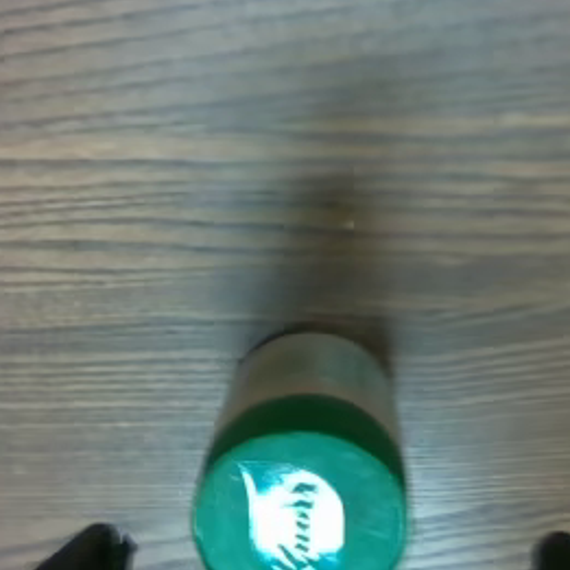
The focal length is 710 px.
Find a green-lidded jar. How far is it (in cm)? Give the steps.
Location: (302, 485)
Edges: (215, 447), (405, 505)
Span in pixels = sqrt((405 - 215)**2 + (505 - 447)**2) = 199 px
True span ~ 5.5 cm
Depth = focal length * true span / span in pixels = 710 * 5.5 / 199 = 19.6 cm
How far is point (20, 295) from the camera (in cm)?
27.3
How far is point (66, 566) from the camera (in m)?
0.077
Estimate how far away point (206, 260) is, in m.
0.269
